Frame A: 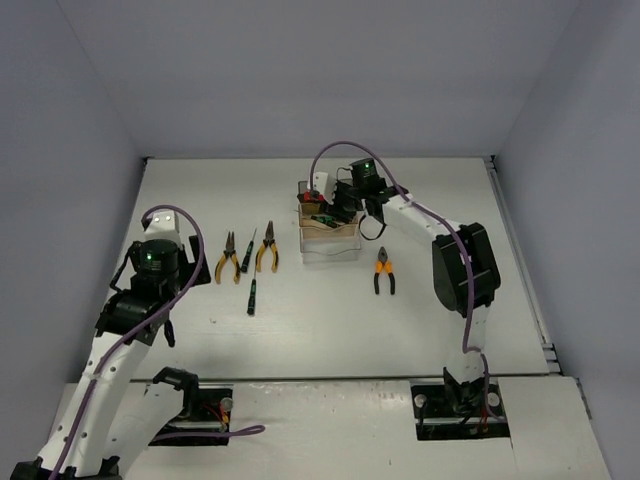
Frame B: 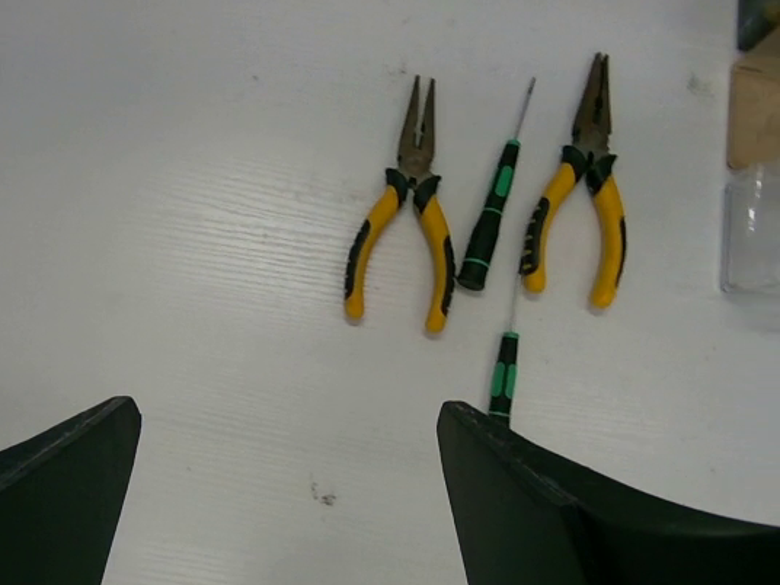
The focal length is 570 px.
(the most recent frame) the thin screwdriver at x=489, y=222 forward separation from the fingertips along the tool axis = 19.5cm
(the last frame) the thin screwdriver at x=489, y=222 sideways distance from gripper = Right 11.4cm
